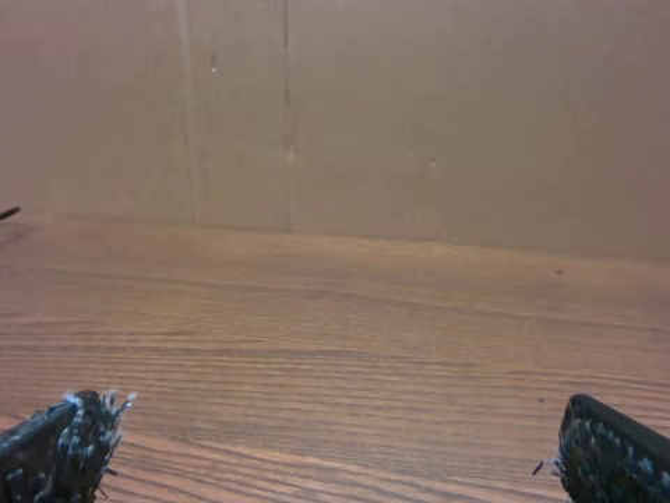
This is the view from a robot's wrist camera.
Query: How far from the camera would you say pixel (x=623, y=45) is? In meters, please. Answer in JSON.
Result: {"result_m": 0.504}
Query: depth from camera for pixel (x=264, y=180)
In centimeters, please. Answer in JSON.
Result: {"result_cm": 64.2}
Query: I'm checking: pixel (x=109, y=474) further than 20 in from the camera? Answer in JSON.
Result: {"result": false}
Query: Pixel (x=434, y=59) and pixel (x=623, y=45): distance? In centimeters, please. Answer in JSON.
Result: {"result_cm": 21.1}
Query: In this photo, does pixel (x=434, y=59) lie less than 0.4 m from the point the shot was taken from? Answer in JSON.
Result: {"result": false}
